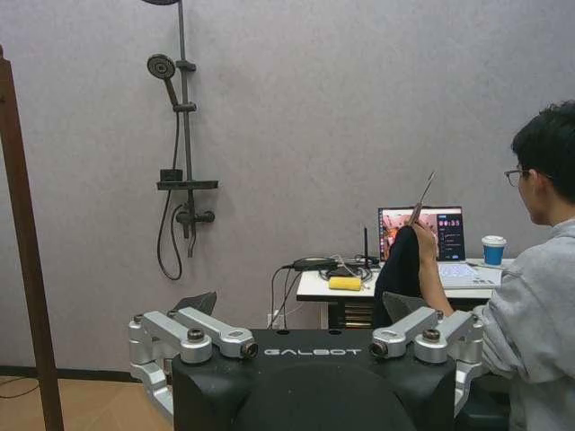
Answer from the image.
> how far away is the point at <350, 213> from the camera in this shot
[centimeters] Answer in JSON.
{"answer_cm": 169.3}
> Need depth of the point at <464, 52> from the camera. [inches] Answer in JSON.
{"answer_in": 59.9}
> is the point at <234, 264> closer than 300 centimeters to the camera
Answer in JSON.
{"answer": true}
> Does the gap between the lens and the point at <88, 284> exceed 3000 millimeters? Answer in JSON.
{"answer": false}
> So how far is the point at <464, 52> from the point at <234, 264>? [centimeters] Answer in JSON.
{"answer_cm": 144.8}
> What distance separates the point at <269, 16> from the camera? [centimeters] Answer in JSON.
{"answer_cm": 161.1}
